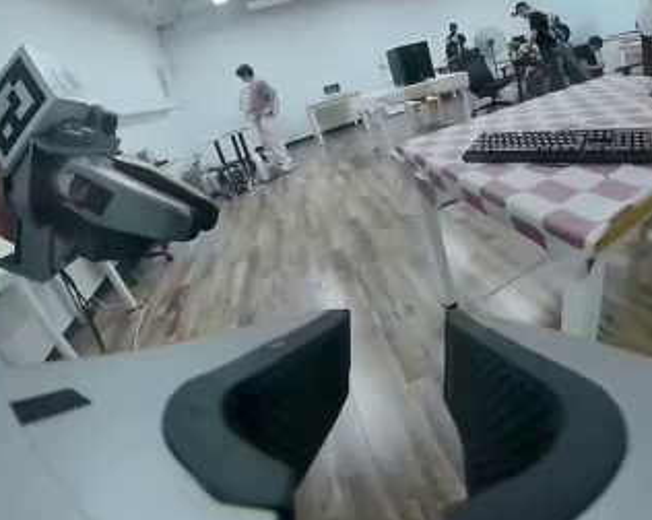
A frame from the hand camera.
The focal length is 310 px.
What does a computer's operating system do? It manages the computer's hardware and lets other programs run on it.
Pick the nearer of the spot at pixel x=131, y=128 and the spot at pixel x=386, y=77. The spot at pixel x=131, y=128
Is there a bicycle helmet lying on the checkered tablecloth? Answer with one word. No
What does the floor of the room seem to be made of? Wood or wood-look planks
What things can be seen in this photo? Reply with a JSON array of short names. ["keyboard", "checkered tablecloth", "tables", "monitor", "office chair", "standing fan", "people", "gripper jaws", "black and white square marker", "wooden floor"]
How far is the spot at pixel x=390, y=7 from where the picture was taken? 15.9 feet
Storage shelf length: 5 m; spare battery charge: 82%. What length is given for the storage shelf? The storage shelf's length is given as 5 m.
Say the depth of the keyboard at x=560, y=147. 1.7 feet
